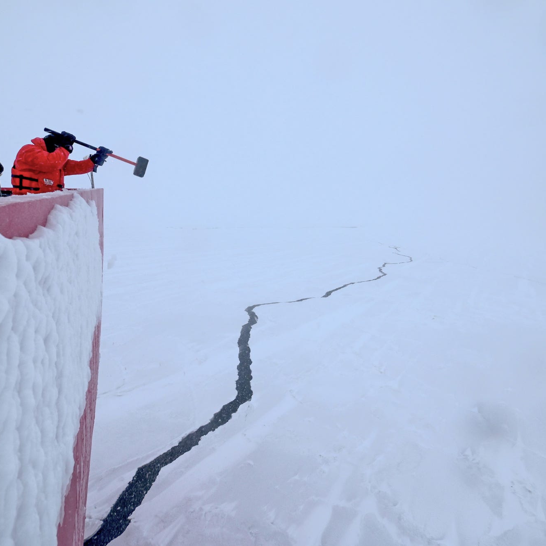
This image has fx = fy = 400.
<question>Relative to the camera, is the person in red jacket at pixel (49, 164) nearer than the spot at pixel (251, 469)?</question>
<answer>no</answer>
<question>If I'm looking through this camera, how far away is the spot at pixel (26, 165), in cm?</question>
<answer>The spot at pixel (26, 165) sits about 280.3 centimeters away.</answer>
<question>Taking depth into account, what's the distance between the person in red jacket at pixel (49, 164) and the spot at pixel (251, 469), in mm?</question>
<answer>That's roughly 2409 millimeters.</answer>
